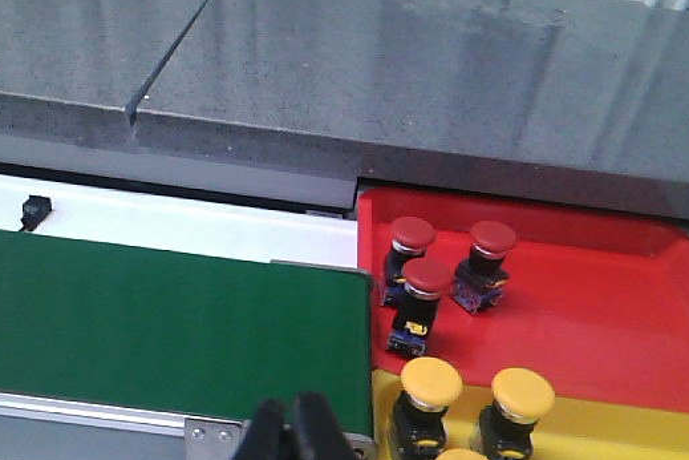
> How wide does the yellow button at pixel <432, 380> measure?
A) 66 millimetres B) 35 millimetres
B
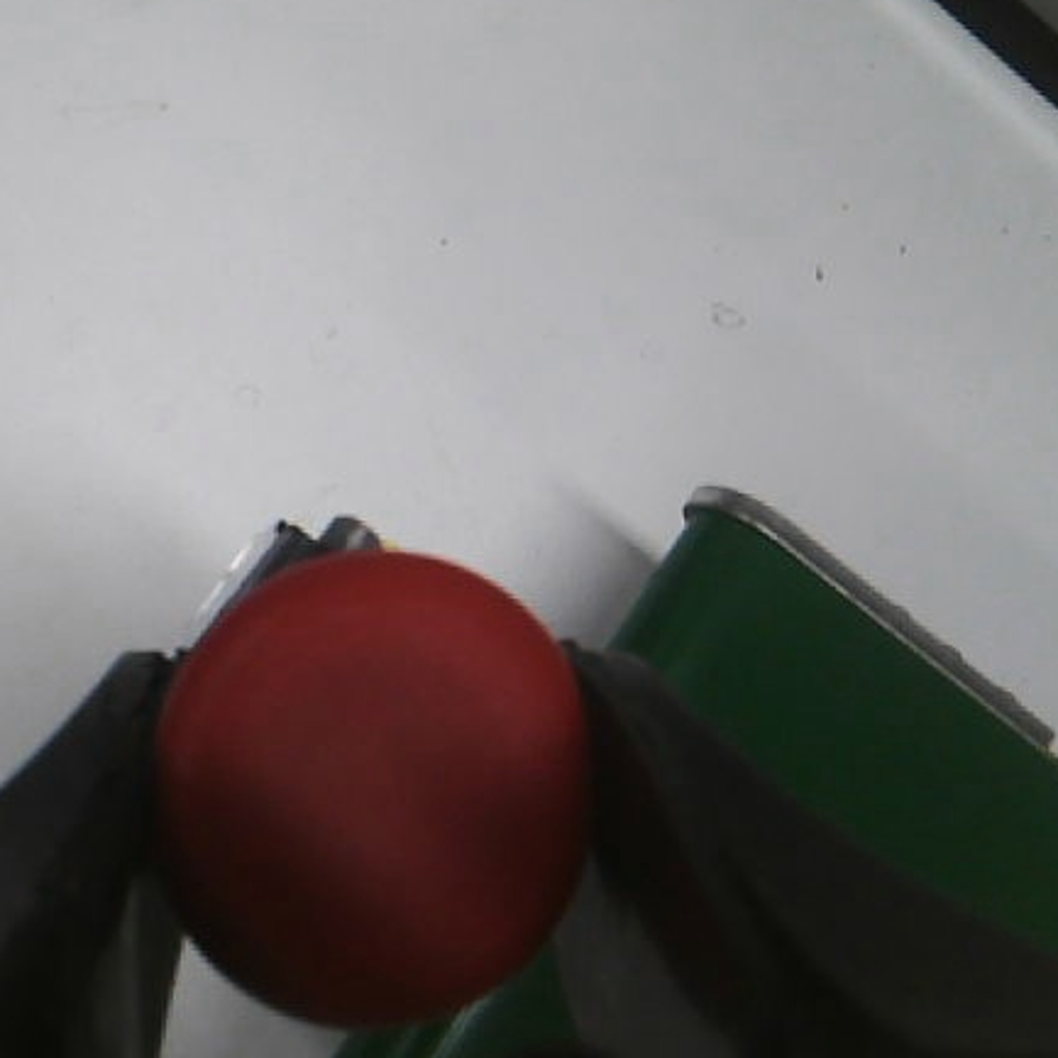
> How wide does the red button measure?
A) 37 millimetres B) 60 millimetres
A
